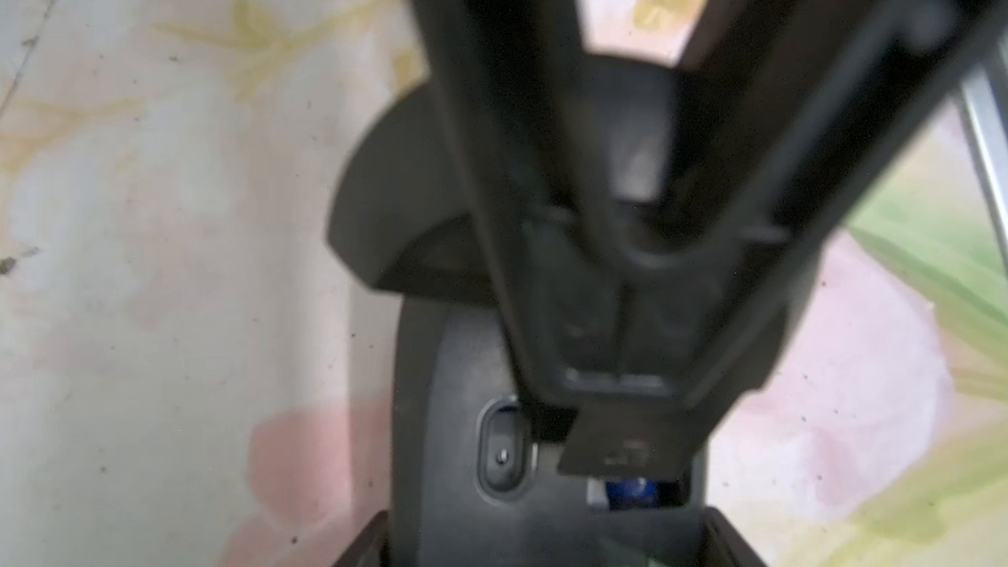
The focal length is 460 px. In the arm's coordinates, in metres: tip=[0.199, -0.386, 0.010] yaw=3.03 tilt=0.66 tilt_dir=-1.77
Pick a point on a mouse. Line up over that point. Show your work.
Mouse: at (538, 541)
Spot straight below the gripper: (547, 534)
Error right in the image ≈ -0.003 m
Error up in the image ≈ 0.008 m
Image right, in the arm's axes = (cos(yaw), sin(yaw)) = (cos(3.03), sin(3.03)) = (-0.994, 0.111)
Image up, in the arm's axes = (-sin(yaw), cos(yaw)) = (-0.111, -0.994)
Move = error right × image right + error up × image up = -0.003 × (-0.994, 0.111) + 0.008 × (-0.111, -0.994) = (0.002, -0.008) m
Goal = tip + move = (0.199, -0.386) + (0.002, -0.008) = (0.201, -0.394) m
Length of the move = √(0.002² + (-0.008)²) = 0.008 m
Lined up before moving (within 0.02 m)? 0.008 < 0.02, so yes
